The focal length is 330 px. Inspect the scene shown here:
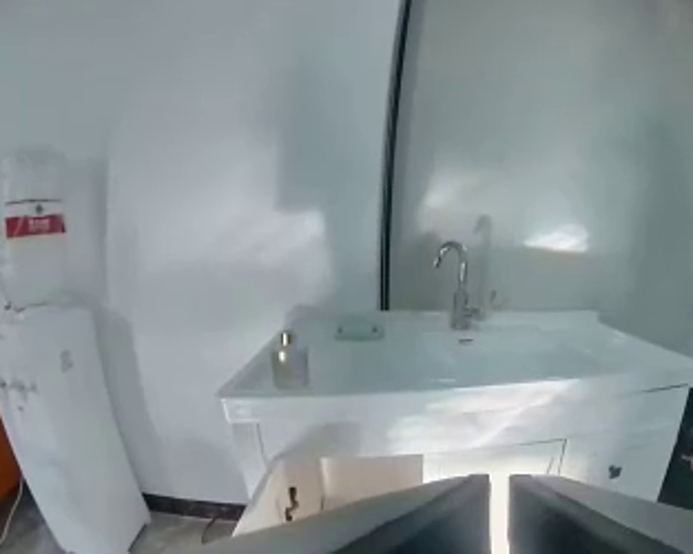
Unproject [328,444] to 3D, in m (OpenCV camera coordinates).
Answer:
(-0.045, 0.288, 0.569)

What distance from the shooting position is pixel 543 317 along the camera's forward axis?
0.93 metres

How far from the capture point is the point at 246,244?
1052mm

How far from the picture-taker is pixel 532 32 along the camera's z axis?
998 mm

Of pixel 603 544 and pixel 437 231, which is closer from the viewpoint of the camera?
pixel 603 544

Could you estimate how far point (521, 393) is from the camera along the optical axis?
1.639ft

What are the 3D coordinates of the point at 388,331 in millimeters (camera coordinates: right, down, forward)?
(114, 154, 957)

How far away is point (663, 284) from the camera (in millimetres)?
977

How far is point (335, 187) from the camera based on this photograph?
100.1 cm

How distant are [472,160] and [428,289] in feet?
1.54

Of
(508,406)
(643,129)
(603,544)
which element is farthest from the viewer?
(643,129)

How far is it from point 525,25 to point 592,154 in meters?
0.57

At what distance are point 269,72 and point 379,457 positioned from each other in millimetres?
1075

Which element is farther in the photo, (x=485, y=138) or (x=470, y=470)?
(x=485, y=138)

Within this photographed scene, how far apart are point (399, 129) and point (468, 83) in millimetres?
298

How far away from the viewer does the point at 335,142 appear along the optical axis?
0.99m

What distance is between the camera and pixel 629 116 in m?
0.96
